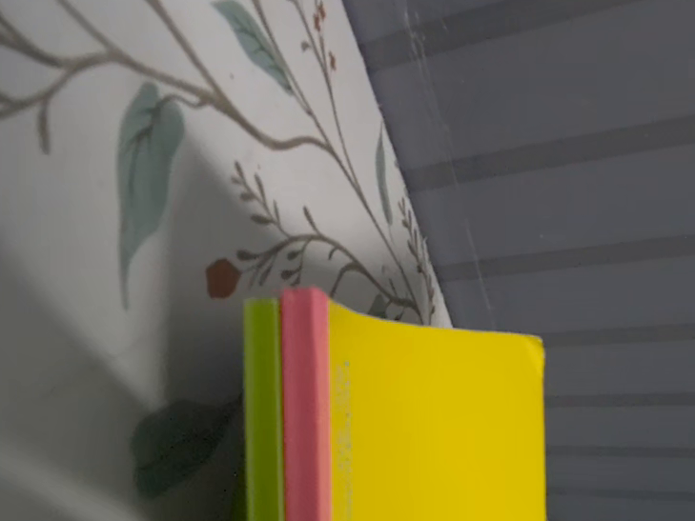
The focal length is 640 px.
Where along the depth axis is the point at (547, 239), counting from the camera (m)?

0.302 m

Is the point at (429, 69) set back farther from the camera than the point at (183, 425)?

Yes

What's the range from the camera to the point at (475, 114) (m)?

0.266 m

